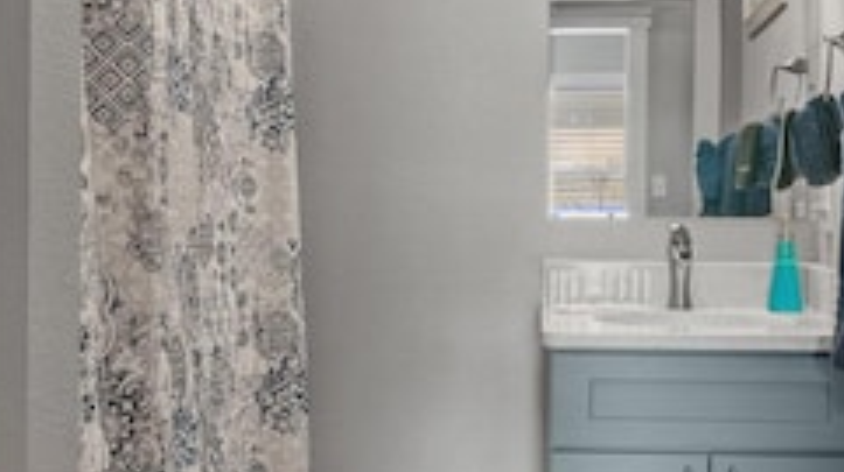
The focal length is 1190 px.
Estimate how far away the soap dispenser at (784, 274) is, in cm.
267.5
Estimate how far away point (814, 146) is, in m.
2.311
